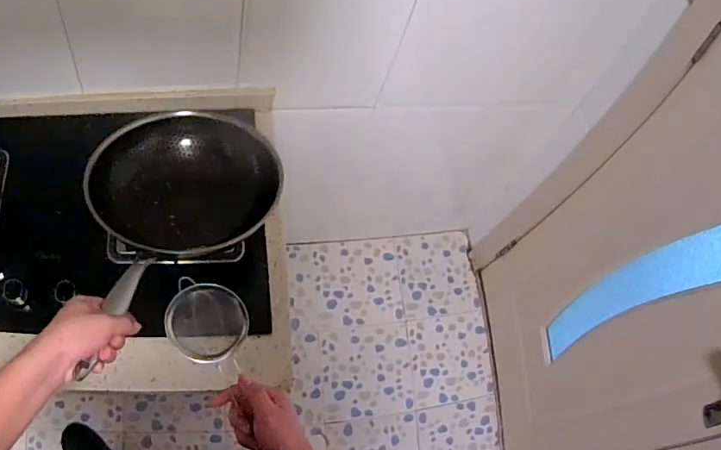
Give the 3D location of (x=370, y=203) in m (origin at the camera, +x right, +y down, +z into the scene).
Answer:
(0.031, -0.069, 1.757)

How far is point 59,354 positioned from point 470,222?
5.446 ft

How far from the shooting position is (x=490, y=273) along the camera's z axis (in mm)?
1855

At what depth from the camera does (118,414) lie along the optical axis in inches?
55.53

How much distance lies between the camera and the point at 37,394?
44.1cm

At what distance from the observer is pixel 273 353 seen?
2.839 ft

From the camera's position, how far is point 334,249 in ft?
6.109

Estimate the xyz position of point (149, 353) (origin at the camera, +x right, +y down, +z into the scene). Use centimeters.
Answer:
(-32.5, 21.6, 79.8)

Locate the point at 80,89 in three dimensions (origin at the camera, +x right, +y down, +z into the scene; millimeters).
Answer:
(-518, -251, 871)

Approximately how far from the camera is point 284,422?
0.579 meters

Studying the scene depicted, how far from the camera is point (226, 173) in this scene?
0.811 meters

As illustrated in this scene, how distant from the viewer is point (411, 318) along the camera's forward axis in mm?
1808

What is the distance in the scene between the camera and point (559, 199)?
1.446m

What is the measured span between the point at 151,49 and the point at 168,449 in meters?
1.152
